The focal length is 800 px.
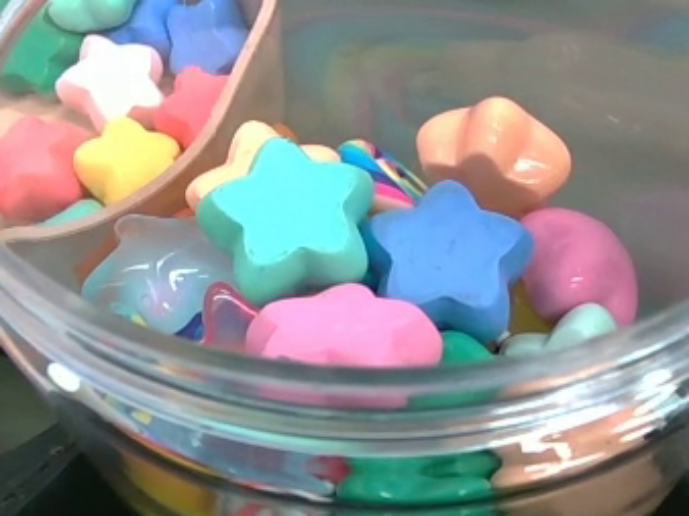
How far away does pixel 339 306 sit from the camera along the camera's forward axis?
10.7 cm

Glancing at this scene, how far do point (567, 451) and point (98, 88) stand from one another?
12.3cm

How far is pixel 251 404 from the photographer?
71 millimetres

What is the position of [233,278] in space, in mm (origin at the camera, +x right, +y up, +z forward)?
(-17, -3, 120)

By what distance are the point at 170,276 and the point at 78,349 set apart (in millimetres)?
46

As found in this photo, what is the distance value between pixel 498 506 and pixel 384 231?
5.3cm

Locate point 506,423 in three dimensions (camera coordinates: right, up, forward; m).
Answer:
(0.015, -0.015, 0.071)

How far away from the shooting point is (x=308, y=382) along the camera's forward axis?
67mm

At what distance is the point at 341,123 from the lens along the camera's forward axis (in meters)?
0.179

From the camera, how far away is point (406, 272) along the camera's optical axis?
0.118 metres

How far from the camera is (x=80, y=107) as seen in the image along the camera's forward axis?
16.4cm

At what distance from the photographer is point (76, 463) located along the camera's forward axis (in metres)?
0.105

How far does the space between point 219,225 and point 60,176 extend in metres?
0.049

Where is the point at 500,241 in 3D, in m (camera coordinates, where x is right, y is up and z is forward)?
(0.024, 0.002, 0.122)

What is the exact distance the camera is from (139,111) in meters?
0.164

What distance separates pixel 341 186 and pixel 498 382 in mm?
61

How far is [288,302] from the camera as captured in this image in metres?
0.107
